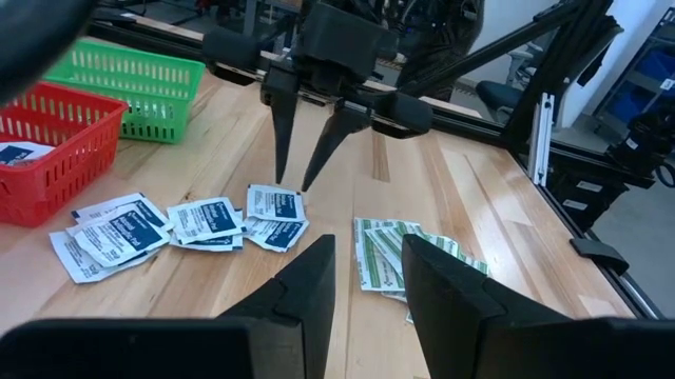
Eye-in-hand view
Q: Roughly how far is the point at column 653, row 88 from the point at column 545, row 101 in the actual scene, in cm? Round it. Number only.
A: 387
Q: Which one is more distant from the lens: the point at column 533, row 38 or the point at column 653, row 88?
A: point at column 653, row 88
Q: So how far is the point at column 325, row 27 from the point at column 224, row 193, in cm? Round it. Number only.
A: 17
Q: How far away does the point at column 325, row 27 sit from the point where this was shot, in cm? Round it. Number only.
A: 22
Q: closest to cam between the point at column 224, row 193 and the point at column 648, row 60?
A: point at column 224, row 193
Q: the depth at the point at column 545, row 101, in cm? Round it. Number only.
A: 53
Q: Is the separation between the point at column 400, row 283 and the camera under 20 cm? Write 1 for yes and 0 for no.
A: 0
